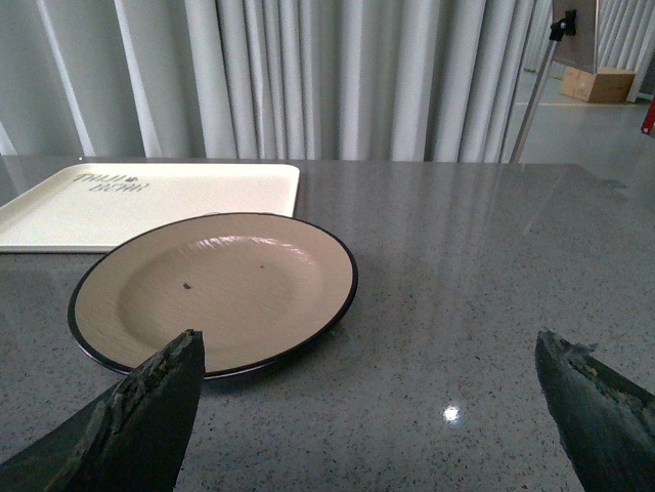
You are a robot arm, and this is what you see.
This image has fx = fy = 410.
Which object lies further away from the lens, pixel (26,126) or pixel (636,240)?
pixel (26,126)
Taking 13 centimeters as the threshold, is pixel (608,402) beyond it from the camera? (Y/N)
N
What depth does the camera see pixel (17,45) at in centimeters? Just the number.
67.5
Work out which of pixel (305,302) and pixel (298,90) is closer to the camera.
pixel (305,302)
What is the depth value of pixel (341,165) in centimeters? Just the number.
70.8
How far are pixel (305,302) and pixel (608,402) from each other in centimeters? Just the number.
27.1
